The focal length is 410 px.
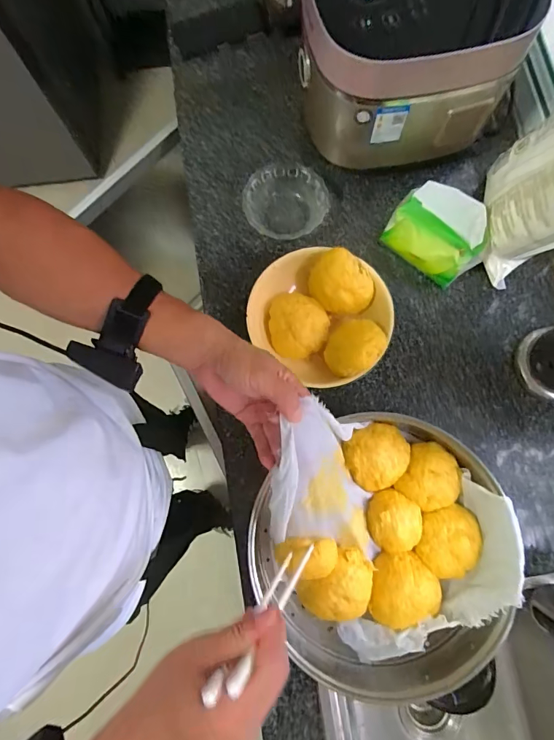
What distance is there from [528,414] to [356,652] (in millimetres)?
425

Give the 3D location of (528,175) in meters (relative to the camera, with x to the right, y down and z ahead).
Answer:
(0.346, -0.267, 0.558)

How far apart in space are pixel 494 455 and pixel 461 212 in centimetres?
36.6

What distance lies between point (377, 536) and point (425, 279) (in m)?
0.400

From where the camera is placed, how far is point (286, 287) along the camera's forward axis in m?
0.628

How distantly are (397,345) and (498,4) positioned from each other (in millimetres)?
747

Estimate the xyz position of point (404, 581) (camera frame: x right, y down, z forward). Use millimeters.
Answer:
(164, 271, 522)

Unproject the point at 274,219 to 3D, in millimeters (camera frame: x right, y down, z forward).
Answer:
(-5, -270, 727)

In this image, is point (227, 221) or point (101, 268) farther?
point (227, 221)

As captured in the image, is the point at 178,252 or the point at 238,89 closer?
the point at 238,89

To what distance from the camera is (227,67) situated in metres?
0.756

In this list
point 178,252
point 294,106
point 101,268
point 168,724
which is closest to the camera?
point 168,724

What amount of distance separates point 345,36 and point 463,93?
0.170m

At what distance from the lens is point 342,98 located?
549 mm

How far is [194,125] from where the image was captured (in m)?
0.757

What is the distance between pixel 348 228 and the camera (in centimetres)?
68.2

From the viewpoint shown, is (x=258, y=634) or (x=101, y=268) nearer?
(x=258, y=634)

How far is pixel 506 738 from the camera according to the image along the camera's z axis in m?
0.764

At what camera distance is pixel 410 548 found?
1.811ft

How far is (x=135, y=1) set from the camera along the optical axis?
130.6cm

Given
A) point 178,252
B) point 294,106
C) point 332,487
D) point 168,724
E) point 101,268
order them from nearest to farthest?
point 168,724, point 101,268, point 332,487, point 294,106, point 178,252

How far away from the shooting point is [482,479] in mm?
536

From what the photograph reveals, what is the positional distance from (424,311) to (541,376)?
0.189 m
